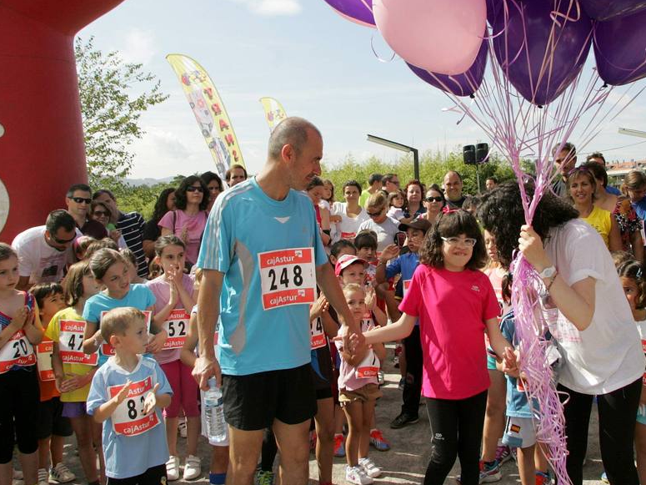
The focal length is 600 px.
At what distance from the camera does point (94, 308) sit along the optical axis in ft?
12.2

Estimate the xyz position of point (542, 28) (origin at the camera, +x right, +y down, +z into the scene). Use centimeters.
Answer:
(104, -101, 270)

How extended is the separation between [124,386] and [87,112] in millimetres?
14239

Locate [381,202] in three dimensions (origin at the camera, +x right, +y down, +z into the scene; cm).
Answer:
(59, -40, 593)

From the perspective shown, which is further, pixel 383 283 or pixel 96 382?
pixel 383 283

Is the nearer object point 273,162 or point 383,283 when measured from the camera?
point 273,162

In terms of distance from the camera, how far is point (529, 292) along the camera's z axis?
8.55ft

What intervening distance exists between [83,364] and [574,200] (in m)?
3.64

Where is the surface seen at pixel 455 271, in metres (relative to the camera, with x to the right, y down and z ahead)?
(0.68, 0.15, 2.99)

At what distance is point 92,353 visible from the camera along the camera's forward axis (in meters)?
3.74

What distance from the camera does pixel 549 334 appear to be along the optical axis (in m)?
2.74

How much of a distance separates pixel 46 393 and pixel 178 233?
70.2 inches

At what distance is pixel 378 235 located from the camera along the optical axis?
19.1ft

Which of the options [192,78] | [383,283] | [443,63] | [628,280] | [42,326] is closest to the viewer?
[443,63]

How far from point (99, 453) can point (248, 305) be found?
2558mm

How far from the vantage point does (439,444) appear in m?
2.87

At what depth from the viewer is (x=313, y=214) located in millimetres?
3030

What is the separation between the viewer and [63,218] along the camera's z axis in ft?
16.7

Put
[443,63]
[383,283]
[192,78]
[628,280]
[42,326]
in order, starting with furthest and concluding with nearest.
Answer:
[192,78] > [383,283] > [42,326] > [628,280] > [443,63]

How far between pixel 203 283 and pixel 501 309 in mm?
1786

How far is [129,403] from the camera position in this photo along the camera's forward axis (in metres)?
3.12

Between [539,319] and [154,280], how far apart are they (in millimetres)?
2730
